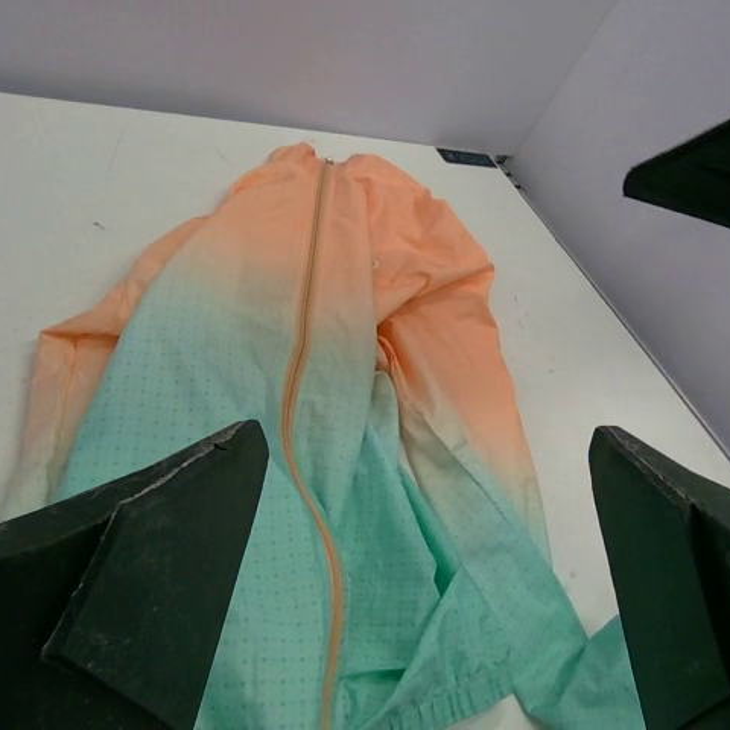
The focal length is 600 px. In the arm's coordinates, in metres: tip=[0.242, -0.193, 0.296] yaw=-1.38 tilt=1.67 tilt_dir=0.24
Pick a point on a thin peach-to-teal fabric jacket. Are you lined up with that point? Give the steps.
Thin peach-to-teal fabric jacket: at (412, 320)
Where the gripper would land if lowered vertically: (228, 683)
Offset right in the picture ≈ 0.092 m
Offset up in the picture ≈ 0.350 m
Picture right, in the arm's axes = (cos(yaw), sin(yaw)) = (cos(-1.38), sin(-1.38)) = (0.190, -0.982)
Picture up, in the arm's axes = (-sin(yaw), cos(yaw)) = (0.982, 0.190)
Move = offset right × picture right + offset up × picture up = 0.092 × (0.190, -0.982) + 0.350 × (0.982, 0.190) = (0.361, -0.024) m
New position = tip + move = (0.242, -0.193) + (0.361, -0.024) = (0.603, -0.217) m
Distance to move = √(0.361² + (-0.024)²) = 0.362 m
Lined up (within 0.02 m)? 0.362 ≥ 0.02, so no
